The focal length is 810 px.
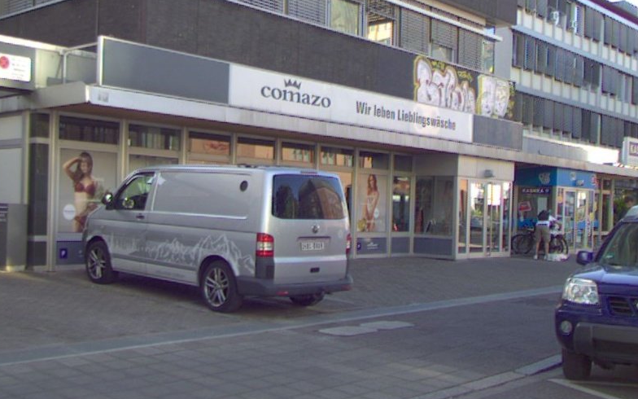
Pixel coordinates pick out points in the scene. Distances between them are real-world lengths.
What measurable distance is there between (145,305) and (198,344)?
8.04 ft

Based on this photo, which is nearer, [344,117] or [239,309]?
[239,309]

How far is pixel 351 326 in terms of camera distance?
10036mm

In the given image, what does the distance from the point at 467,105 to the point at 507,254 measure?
167 inches

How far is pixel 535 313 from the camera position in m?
12.0

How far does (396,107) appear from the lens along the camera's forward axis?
1952 cm

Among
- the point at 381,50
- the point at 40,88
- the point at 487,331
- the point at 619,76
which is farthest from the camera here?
the point at 619,76

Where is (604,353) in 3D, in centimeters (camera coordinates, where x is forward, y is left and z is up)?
(761, -255, -134)

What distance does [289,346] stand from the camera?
8.60 meters

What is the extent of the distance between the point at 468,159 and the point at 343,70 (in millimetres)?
5042

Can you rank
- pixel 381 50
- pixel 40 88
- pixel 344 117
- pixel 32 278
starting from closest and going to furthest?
1. pixel 32 278
2. pixel 40 88
3. pixel 344 117
4. pixel 381 50

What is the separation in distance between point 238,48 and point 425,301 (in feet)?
21.3

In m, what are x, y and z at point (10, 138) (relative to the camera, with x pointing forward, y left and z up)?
(14.04, 5.54, 1.07)

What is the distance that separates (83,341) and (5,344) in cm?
78

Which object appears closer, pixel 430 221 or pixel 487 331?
pixel 487 331

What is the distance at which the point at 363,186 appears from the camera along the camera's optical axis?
68.7ft

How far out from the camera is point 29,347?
7509mm

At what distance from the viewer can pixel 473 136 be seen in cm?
2240

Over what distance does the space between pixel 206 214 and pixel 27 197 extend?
447 cm

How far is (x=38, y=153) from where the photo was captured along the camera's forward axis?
13535mm

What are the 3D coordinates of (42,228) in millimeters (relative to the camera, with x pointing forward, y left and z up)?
(13626, 4811, -484)

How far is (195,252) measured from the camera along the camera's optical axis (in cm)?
1097

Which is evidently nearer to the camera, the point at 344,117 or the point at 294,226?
the point at 294,226
